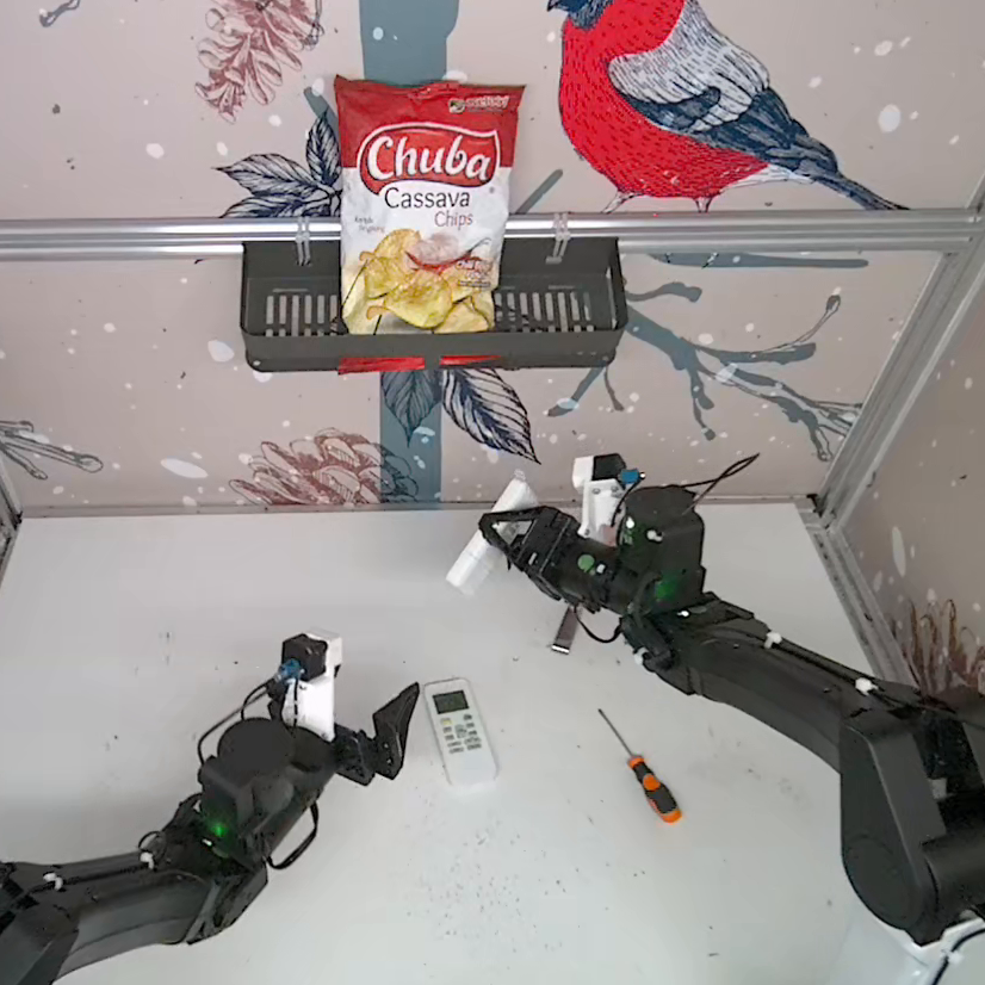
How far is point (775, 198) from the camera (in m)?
0.95
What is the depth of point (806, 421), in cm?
118.1
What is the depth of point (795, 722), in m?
0.60
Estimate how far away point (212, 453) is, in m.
1.22
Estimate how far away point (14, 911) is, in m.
0.48
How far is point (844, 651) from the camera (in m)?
1.08
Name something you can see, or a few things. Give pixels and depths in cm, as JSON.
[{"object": "orange black screwdriver", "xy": [660, 800], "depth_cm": 92.3}, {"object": "red cassava chips bag", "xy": [426, 169], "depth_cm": 84.3}, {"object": "black wire basket shelf", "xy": [563, 304], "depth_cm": 96.5}]
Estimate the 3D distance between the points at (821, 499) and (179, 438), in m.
0.92
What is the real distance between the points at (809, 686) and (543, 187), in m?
0.63
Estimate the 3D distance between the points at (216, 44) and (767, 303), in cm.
68.6
